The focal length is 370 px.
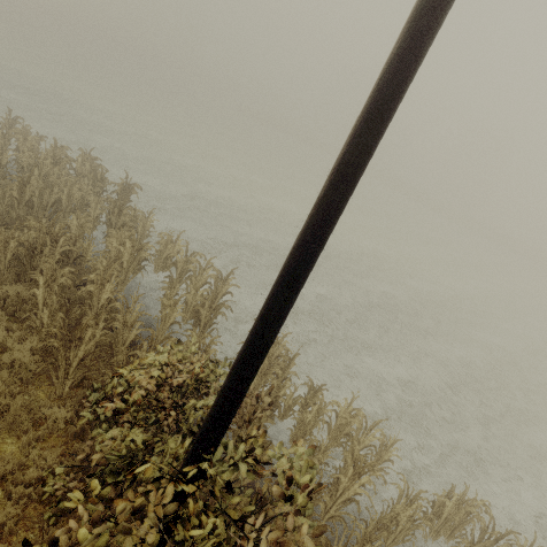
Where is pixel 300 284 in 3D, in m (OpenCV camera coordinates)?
(0.25, 0.09, 3.24)

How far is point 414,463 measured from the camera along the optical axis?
10.2m

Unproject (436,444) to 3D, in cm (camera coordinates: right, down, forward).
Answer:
(500, 518, 1117)

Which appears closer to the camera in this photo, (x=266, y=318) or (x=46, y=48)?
(x=266, y=318)

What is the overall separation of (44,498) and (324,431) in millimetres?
6281

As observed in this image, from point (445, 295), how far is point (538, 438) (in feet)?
36.8

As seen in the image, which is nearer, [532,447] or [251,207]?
[532,447]

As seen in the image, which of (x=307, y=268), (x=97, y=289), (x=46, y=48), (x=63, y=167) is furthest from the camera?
(x=46, y=48)

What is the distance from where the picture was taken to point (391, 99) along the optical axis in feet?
8.36

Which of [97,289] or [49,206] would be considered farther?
[49,206]

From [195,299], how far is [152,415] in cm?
518

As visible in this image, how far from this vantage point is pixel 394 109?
2.61 m

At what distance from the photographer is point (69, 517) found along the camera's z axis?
238 inches

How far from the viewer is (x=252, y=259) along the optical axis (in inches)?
673

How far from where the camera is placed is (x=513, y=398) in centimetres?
1538

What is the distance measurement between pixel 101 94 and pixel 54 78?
12.3ft

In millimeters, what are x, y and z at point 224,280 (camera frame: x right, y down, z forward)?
(-1475, 194, 11641)

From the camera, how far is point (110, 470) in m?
5.44

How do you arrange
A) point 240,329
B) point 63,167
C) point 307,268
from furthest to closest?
point 63,167
point 240,329
point 307,268
